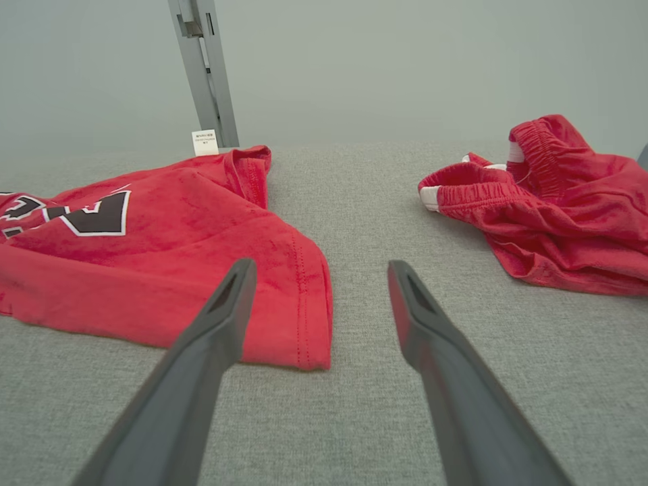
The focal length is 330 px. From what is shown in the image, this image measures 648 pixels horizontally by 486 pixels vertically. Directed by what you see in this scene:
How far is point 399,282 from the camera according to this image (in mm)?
97

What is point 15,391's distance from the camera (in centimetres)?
16.9

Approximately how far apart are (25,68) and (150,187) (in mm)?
659

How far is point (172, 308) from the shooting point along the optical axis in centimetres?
18.9

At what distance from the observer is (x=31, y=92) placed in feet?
2.10

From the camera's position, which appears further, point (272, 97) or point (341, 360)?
point (272, 97)

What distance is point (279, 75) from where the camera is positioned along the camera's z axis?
2.126 ft

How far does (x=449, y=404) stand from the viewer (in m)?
0.07

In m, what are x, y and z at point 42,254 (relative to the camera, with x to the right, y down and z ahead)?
(-0.183, 0.008, 0.204)

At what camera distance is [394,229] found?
0.887 feet

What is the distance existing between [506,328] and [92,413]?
0.23 m

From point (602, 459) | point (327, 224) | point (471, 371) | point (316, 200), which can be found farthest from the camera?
point (316, 200)

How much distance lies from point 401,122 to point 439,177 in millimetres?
480

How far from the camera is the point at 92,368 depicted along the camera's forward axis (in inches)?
7.06

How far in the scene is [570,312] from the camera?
8.24 inches

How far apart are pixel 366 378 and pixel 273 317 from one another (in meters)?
0.06

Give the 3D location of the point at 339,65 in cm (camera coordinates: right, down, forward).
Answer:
(3.0, -34.4, 64.4)

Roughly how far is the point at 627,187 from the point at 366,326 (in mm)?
181

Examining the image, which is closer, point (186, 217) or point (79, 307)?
point (79, 307)

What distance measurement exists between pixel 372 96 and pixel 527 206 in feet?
1.76

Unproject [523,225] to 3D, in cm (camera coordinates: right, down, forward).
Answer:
(13.6, -1.2, 23.2)

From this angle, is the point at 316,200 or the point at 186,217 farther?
the point at 316,200

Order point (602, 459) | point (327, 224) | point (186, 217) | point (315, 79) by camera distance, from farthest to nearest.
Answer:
point (315, 79)
point (327, 224)
point (186, 217)
point (602, 459)
